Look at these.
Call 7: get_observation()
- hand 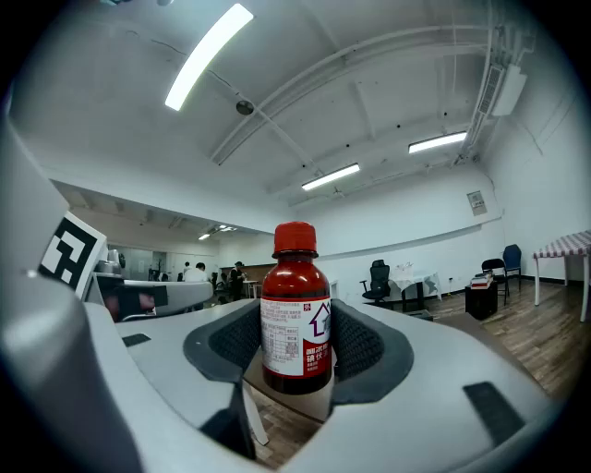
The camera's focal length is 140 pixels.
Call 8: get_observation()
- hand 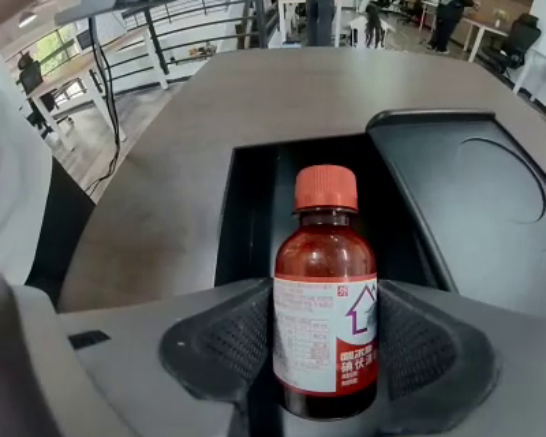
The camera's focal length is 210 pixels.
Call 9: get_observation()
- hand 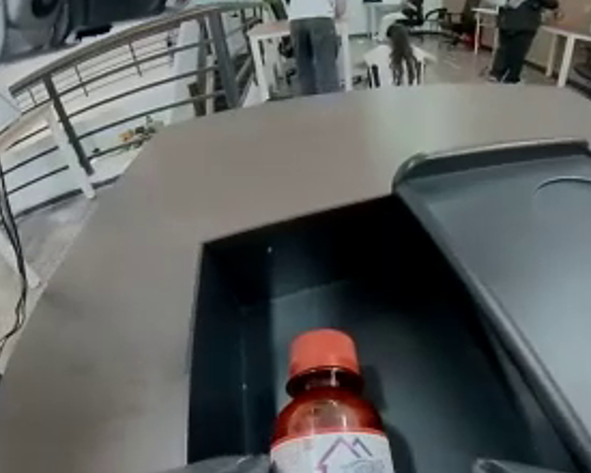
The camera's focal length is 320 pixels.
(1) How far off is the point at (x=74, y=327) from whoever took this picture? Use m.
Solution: 0.26
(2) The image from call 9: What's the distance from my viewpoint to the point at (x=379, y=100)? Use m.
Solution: 0.54
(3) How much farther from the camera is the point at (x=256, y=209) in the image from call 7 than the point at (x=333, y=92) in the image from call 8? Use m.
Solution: 3.22
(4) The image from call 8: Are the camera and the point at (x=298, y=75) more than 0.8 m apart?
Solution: no
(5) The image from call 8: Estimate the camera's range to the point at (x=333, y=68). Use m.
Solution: 0.35
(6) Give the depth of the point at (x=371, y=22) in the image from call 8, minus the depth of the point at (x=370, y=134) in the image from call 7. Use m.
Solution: -0.73
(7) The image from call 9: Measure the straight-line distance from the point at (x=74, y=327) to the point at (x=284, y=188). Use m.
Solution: 0.24
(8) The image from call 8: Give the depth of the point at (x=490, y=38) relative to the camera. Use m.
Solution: 1.32
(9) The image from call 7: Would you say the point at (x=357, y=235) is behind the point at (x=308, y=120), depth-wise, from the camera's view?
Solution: yes
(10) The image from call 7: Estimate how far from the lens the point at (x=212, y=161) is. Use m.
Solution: 2.70
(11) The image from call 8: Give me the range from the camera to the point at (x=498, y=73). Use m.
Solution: 1.56
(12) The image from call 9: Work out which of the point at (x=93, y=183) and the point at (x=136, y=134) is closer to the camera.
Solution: point at (x=93, y=183)
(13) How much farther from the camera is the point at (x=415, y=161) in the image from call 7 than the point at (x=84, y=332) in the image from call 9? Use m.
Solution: 2.53
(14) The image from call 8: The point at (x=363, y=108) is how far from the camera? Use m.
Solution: 0.27
